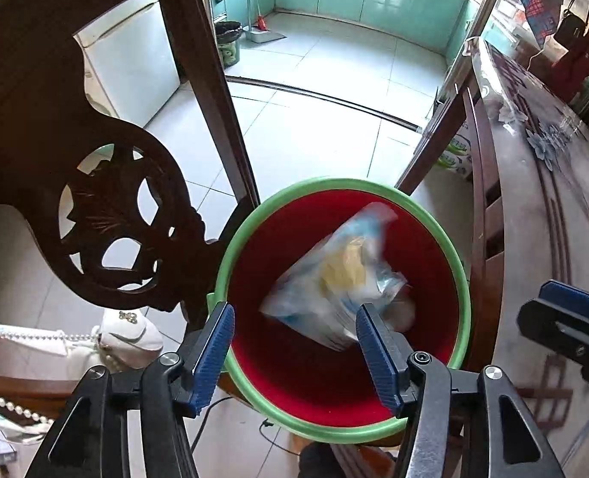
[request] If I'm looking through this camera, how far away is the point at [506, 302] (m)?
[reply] ~0.164 meters
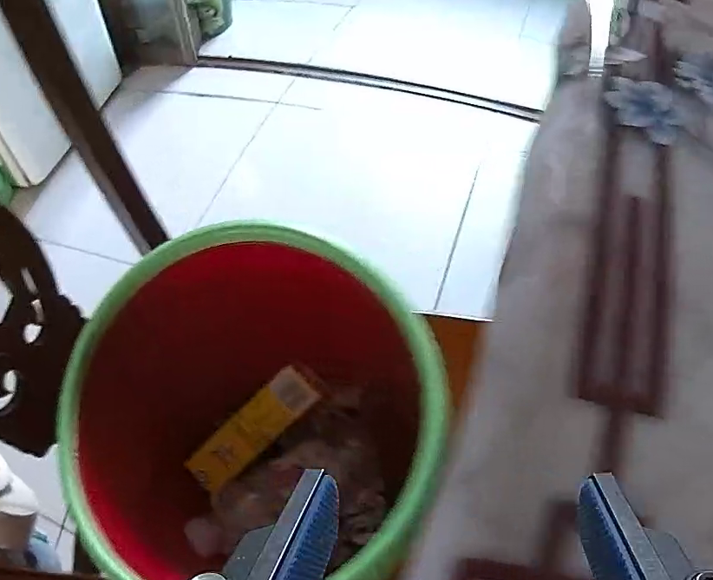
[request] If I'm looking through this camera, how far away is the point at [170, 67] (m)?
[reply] ~1.580 meters
